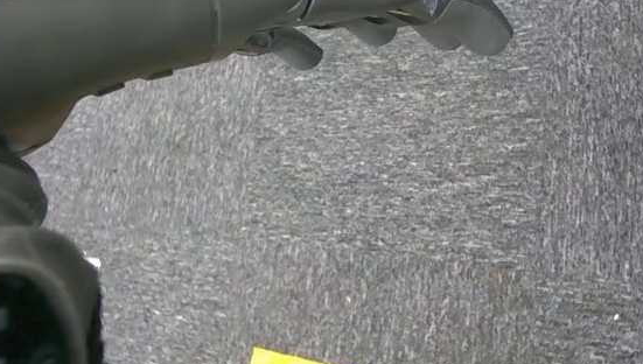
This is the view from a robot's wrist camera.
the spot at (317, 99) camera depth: 65.5 centimetres
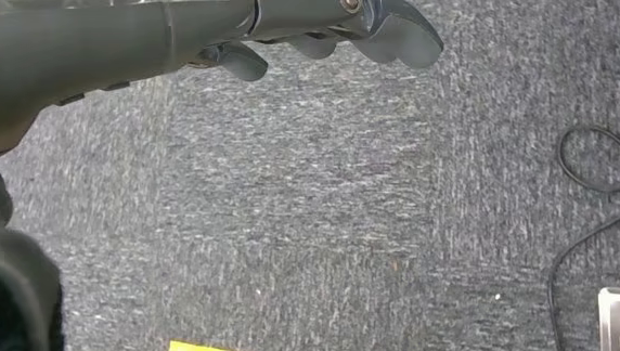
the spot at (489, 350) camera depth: 47.2 centimetres
